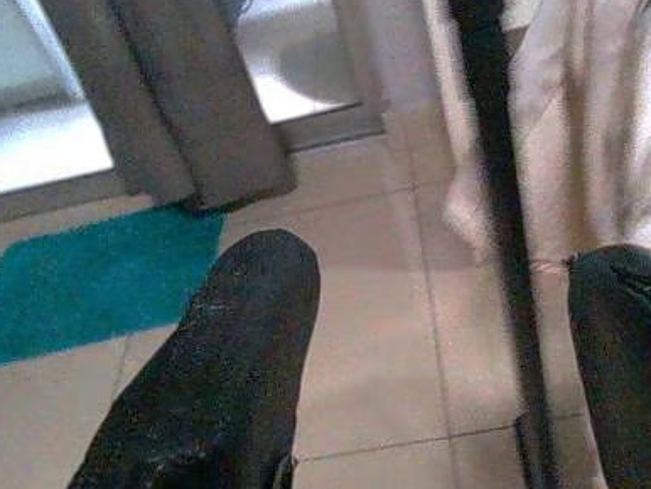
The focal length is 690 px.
Prompt: Quick one: the spot at (x=452, y=464) nearer the lens than the spot at (x=235, y=425)? Yes or no?
Response: no

Prompt: Which sits in front relative to the camera, the spot at (x=208, y=422) or the spot at (x=410, y=481)? Answer in a sentence.
Response: The spot at (x=208, y=422) and the spot at (x=410, y=481) differ in depth, and the closer of them is the spot at (x=208, y=422).

Prompt: what is distance of the spot at (x=167, y=115) to the camera
Answer in a sentence.
Response: The distance between the lens and the spot at (x=167, y=115) is 116.0 cm.

Prompt: How much distance lies between the spot at (x=208, y=422) and the spot at (x=410, y=481), point to point? Answer in a sentence.
Response: From the spot at (x=208, y=422) to the spot at (x=410, y=481) it is 90.3 cm.

Prompt: camera to the spot at (x=243, y=247) distance pls
Answer in a sentence.
Response: The spot at (x=243, y=247) sits 9.5 cm from the camera.

